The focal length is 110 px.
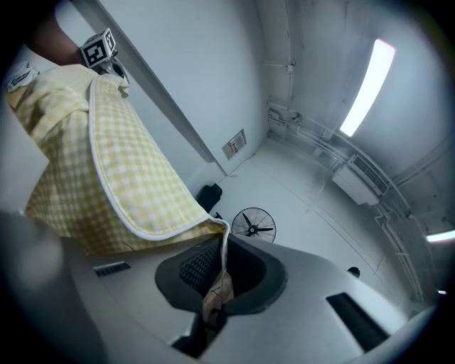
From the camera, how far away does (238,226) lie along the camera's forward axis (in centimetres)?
191.9

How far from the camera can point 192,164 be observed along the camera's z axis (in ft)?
5.871

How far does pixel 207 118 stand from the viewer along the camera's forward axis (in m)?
1.283

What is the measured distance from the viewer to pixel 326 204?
1769mm

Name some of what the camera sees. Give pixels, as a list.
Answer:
- white-piped hem [135,191]

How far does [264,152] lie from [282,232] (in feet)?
6.155

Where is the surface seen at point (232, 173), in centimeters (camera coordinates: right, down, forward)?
(9.9, -17.0, 263.2)

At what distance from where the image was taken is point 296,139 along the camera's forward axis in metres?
2.125

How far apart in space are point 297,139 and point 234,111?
1.597m

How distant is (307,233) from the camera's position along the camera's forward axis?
1.720m

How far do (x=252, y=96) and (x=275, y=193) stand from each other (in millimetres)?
1909

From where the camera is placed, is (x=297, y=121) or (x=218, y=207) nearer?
(x=297, y=121)

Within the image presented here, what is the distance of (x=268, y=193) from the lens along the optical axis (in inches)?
87.68

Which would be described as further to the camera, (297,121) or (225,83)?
(297,121)

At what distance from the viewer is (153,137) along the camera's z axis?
1.093 m

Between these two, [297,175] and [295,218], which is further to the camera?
[297,175]

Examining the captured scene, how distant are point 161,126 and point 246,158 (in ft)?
6.517

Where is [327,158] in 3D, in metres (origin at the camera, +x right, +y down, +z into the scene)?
(2.273, -0.516, 1.913)
